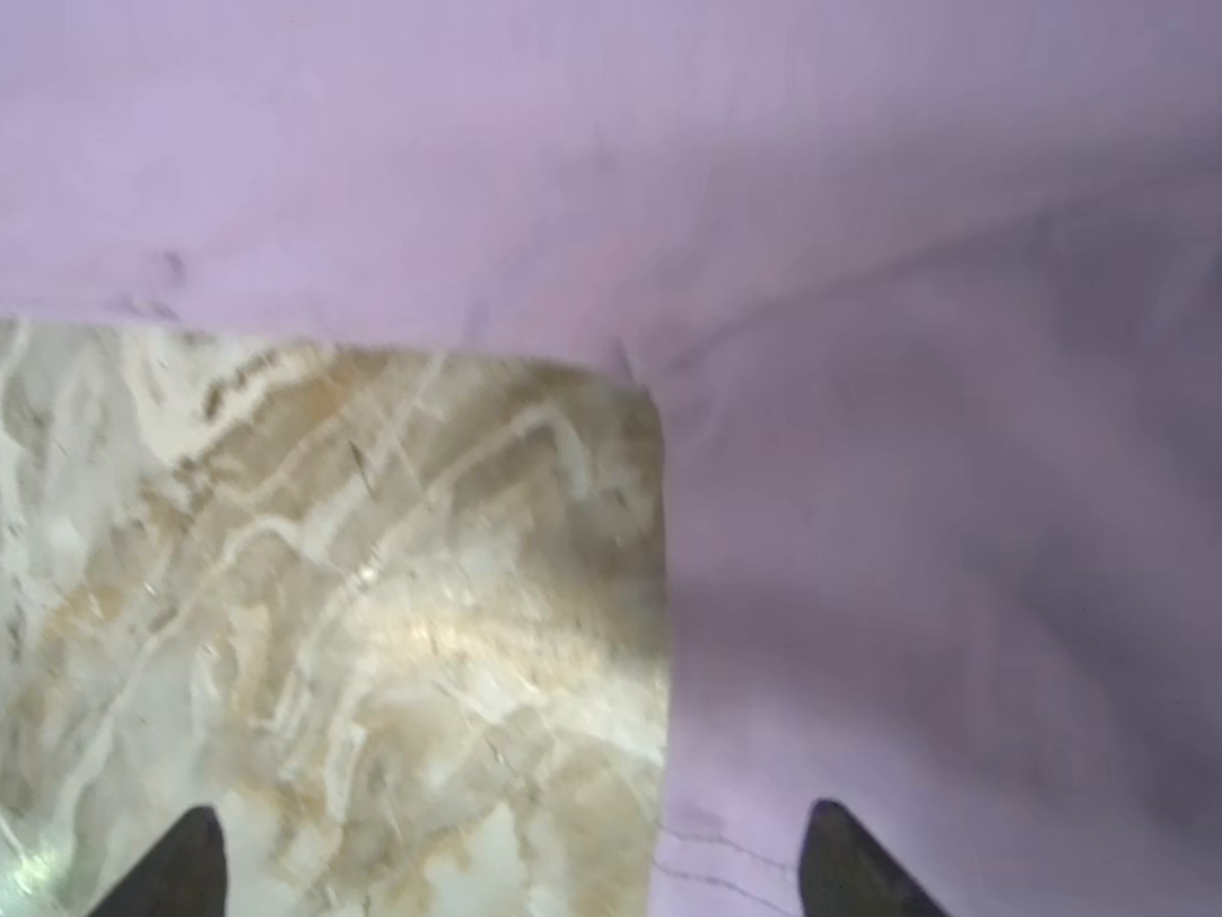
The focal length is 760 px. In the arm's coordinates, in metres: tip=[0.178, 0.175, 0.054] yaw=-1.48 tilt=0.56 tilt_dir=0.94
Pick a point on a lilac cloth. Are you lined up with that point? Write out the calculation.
Lilac cloth: at (736, 71)
Going straight down, the gripper lands at: (608, 693)
Gap right in the picture ≈ 0.020 m
Gap up in the picture ≈ 0.095 m
Picture right, in the arm's axes = (cos(yaw), sin(yaw)) = (cos(-1.48), sin(-1.48)) = (0.091, -0.996)
Picture up, in the arm's axes = (-sin(yaw), cos(yaw)) = (0.996, 0.091)
Move = gap right * picture right + gap up * picture up = 0.020 * (0.091, -0.996) + 0.095 * (0.996, 0.091) = (0.096, -0.011) m
Target = tip + move = (0.178, 0.175) + (0.096, -0.011) = (0.274, 0.164) m
Distance to move = sqrt(0.096^2 + (-0.011)^2) = 0.097 m
Lined up (within 0.02 m)? 0.097 >= 0.02, so no
